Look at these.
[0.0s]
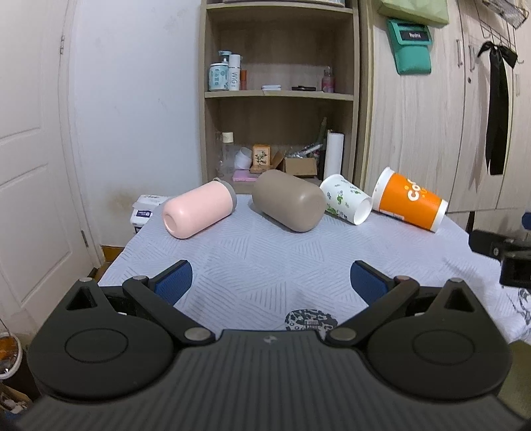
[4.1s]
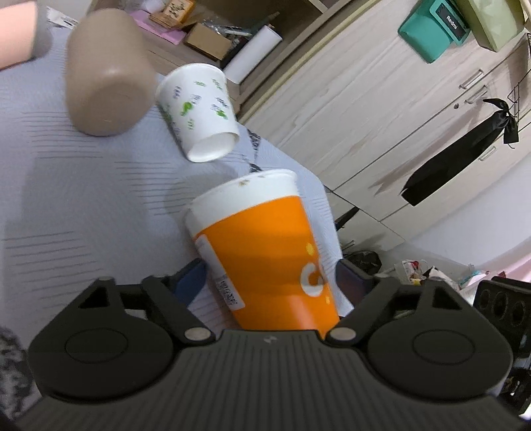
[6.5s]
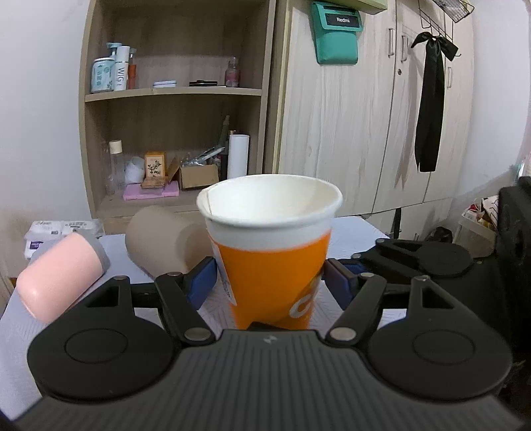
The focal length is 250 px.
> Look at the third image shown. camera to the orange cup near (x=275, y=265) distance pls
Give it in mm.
121mm
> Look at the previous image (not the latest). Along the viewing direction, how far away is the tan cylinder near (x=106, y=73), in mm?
115mm
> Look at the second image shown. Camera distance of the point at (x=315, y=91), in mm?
521mm
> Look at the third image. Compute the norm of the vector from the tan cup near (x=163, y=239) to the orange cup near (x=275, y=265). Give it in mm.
151mm
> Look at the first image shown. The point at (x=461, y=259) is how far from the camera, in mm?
289mm
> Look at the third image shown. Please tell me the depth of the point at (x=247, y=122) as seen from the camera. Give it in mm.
718mm
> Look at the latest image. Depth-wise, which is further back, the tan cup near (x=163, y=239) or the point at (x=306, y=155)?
The point at (x=306, y=155)
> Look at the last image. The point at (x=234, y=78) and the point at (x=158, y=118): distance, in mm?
298mm
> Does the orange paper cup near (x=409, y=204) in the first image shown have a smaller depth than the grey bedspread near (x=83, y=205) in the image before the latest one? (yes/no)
No
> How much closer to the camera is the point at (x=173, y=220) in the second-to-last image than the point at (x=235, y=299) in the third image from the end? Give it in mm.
65mm
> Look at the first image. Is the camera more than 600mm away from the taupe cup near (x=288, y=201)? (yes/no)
No
